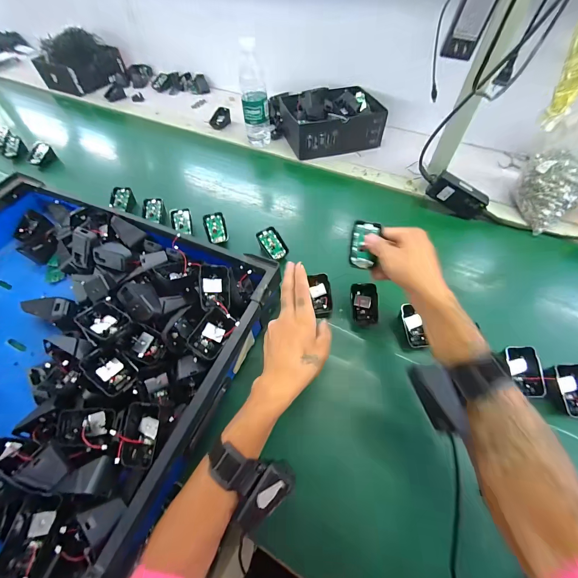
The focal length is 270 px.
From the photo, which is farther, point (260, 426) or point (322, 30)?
point (322, 30)

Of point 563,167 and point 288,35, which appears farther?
point 288,35

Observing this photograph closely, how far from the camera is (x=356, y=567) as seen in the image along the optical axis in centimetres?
39.6

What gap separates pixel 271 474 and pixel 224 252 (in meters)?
0.330

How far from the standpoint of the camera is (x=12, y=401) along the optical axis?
1.333 ft

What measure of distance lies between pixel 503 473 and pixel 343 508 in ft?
0.985

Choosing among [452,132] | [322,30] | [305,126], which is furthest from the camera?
[322,30]

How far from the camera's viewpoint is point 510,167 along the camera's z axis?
0.672m

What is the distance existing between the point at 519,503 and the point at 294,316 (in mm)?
260

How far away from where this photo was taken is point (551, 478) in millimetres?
213

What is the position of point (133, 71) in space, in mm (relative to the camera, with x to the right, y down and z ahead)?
(-590, -824, 1021)

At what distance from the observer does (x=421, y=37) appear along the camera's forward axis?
2.414ft

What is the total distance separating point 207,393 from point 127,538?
0.152m

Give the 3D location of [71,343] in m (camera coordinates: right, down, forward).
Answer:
(-0.313, 0.078, 0.387)

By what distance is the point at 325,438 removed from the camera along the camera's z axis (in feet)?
1.612

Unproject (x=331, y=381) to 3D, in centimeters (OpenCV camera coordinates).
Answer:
(8.1, 17.9, 51.8)

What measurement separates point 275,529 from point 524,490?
1.220ft

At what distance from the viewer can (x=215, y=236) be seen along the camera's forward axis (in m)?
0.559

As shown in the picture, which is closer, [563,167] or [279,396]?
[279,396]

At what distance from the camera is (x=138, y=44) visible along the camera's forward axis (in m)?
1.025

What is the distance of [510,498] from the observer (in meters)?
0.230

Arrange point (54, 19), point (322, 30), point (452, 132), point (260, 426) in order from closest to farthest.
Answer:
point (260, 426)
point (452, 132)
point (322, 30)
point (54, 19)

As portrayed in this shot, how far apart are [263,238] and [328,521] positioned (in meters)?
0.499
